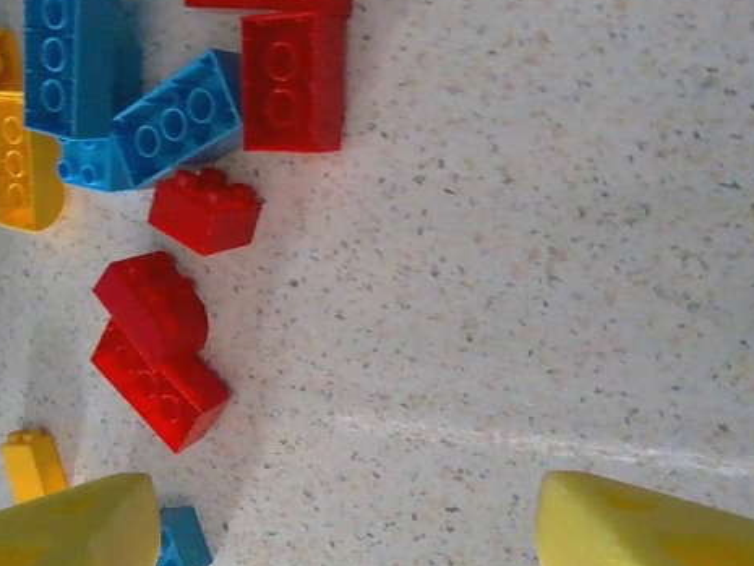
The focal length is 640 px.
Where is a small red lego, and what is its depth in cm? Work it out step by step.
Location: (209, 213)
Opposite edges: (158, 185), (251, 234)
Size in pixels = sqrt((251 - 158)^2 + (234 - 185)^2) = 105 px
Real size ≈ 4.2 cm
Distance = focal length * real size / size in pixels = 640 * 4.2 / 105 = 25.6 cm
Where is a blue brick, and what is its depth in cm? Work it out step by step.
Location: (72, 5)
Opposite edges: (25, 52), (117, 52)
Size in pixels = 117 - 25 = 92 px
Real size ≈ 3.8 cm
Distance = focal length * real size / size in pixels = 640 * 3.8 / 92 = 26.4 cm
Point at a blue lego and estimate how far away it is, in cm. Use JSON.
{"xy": [184, 557], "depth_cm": 31.2}
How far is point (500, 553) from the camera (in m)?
0.245
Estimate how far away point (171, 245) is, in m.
0.295
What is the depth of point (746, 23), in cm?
17.5
